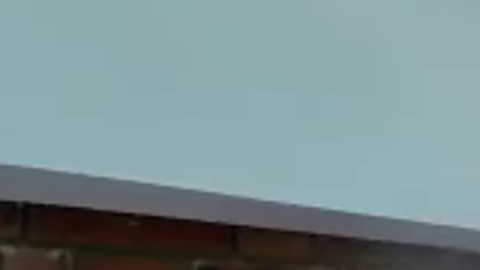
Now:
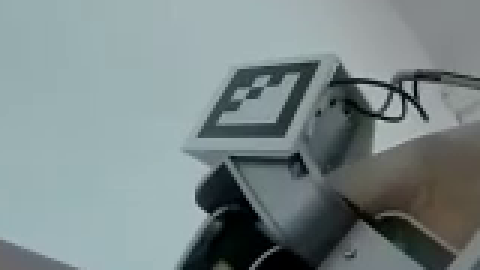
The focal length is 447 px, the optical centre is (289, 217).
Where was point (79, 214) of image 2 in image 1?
[175, 138]
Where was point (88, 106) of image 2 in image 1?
[162, 37]
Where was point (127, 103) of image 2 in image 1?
[199, 24]
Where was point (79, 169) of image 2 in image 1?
[167, 97]
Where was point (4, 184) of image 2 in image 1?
[101, 128]
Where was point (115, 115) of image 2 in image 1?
[190, 39]
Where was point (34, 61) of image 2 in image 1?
[101, 11]
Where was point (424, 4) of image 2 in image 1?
out of view
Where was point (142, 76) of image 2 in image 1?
out of view
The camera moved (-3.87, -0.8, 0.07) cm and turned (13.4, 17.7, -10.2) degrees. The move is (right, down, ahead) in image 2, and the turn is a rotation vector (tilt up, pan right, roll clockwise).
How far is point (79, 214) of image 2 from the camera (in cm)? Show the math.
Match in image 1: (175, 138)
Lens distortion: too large to triangulate
Depth ≈ 35.8 cm
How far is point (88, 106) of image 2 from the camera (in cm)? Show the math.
Match in image 1: (162, 37)
Lens distortion: too large to triangulate
Depth ≈ 40.3 cm
